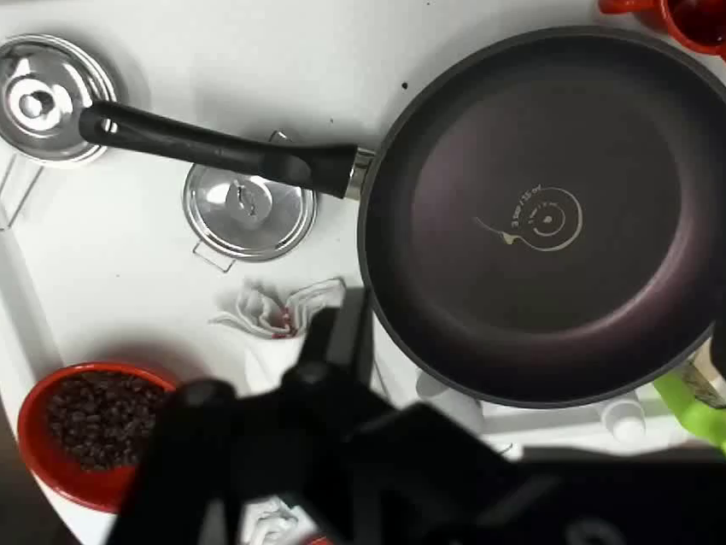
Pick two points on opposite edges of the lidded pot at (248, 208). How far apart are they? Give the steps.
True size: about 9.8 cm
Edges: (183, 202), (307, 233)
Size in the image = sqrt((307 - 183)^2 + (233 - 202)^2) = 128 px
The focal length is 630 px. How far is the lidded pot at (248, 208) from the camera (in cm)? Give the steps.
Distance = focal length * true size / size in the image = 630 * 9.8 / 128 = 48.2 cm
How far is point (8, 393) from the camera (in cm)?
59.0
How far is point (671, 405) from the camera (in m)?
0.527
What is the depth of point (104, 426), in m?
0.571
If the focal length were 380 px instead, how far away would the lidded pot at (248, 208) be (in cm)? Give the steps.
Distance = focal length * true size / size in the image = 380 * 9.8 / 128 = 29.1 cm
